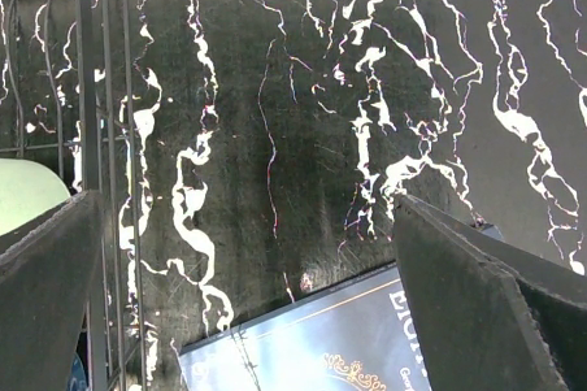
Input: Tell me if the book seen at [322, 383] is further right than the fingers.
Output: Yes.
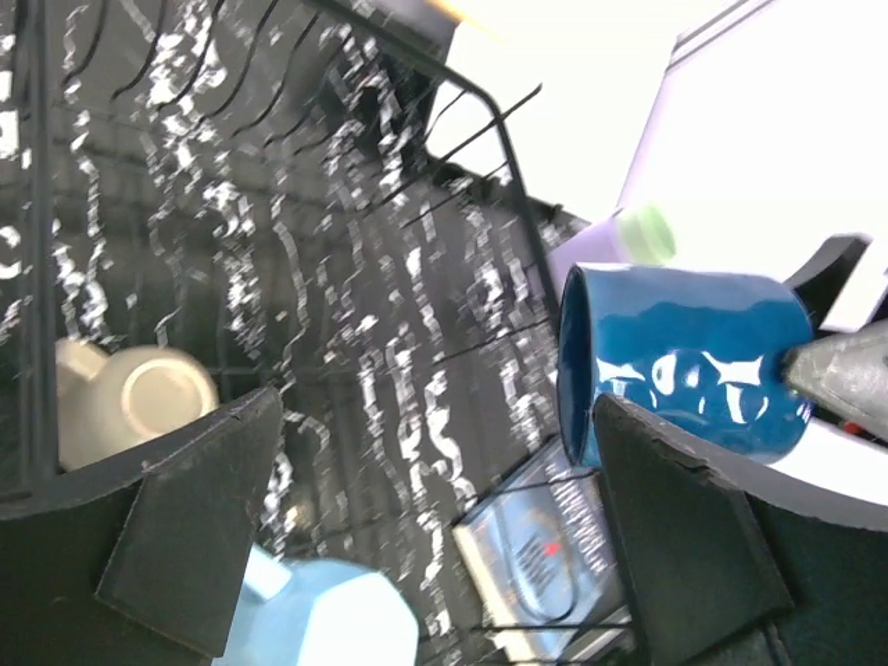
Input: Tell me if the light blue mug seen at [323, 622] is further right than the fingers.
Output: No.
